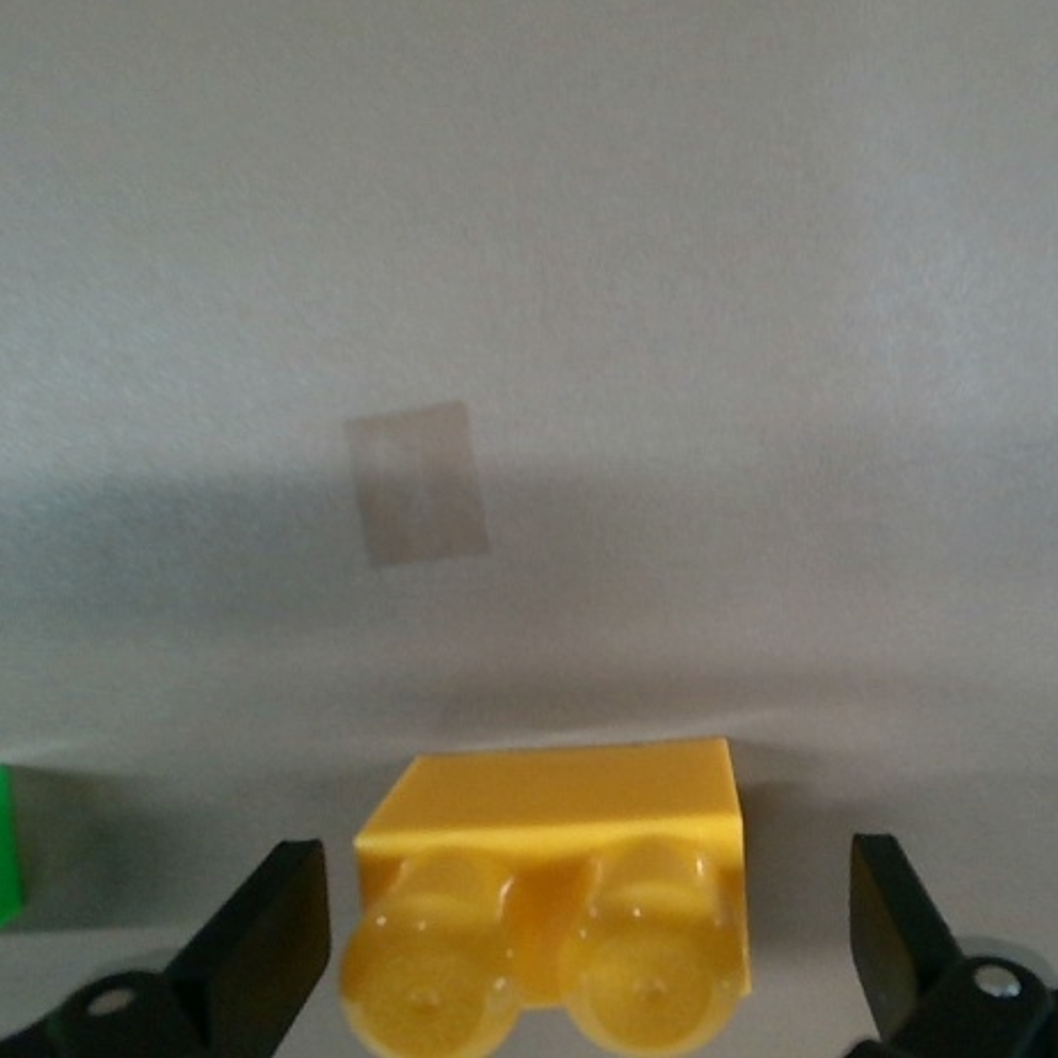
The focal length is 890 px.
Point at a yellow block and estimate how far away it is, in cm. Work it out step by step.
Pixel: (529, 876)
Opposite edges: (365, 911), (744, 894)
Apparent span = sqrt((744 - 365)^2 + (911 - 894)^2) = 379 px
Real span: about 5.7 cm
Depth = focal length * real span / apparent span = 890 * 5.7 / 379 = 13.4 cm
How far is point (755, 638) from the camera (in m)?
0.174
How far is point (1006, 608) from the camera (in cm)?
17.4
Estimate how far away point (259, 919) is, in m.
0.126
